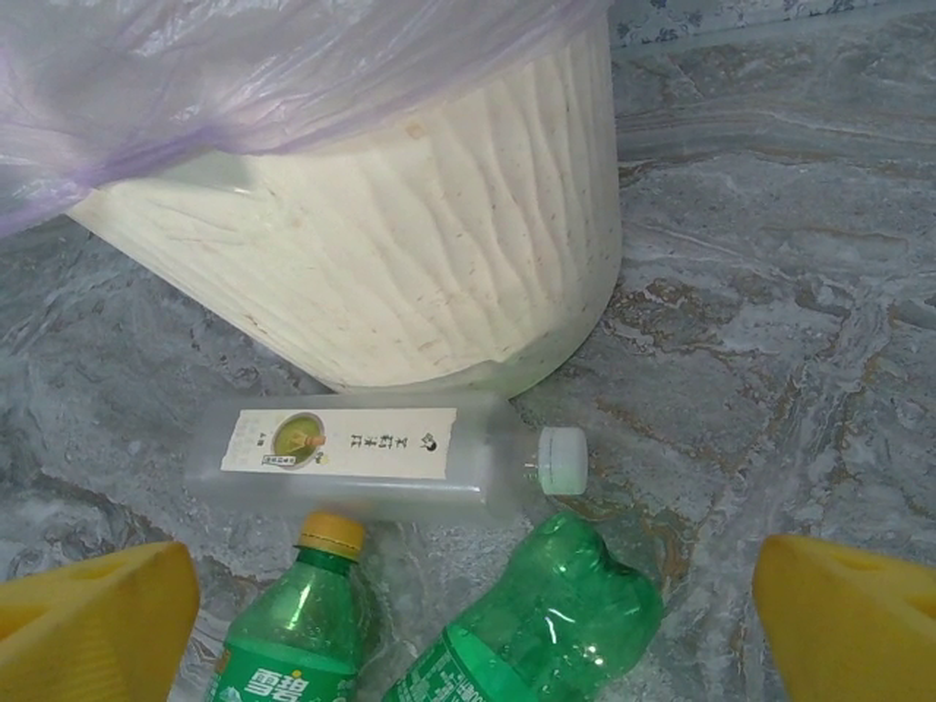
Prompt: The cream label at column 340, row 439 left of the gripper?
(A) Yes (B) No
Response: (A) Yes

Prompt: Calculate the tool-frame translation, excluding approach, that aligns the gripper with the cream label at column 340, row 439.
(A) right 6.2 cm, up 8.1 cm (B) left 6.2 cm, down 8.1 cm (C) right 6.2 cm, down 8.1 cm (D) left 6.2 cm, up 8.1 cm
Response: (B) left 6.2 cm, down 8.1 cm

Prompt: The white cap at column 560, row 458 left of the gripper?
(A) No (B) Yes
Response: (A) No

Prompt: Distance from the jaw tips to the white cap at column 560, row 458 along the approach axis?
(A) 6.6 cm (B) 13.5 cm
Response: (B) 13.5 cm

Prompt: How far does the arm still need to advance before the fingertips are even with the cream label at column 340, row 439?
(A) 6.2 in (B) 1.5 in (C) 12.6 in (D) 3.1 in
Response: (A) 6.2 in

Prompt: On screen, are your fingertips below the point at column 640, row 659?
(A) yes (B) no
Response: (B) no

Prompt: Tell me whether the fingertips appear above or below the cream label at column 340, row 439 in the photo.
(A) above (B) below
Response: (B) below

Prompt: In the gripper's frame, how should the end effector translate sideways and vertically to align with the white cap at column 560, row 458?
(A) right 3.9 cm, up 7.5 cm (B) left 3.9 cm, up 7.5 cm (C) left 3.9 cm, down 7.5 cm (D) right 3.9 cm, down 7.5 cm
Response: (D) right 3.9 cm, down 7.5 cm

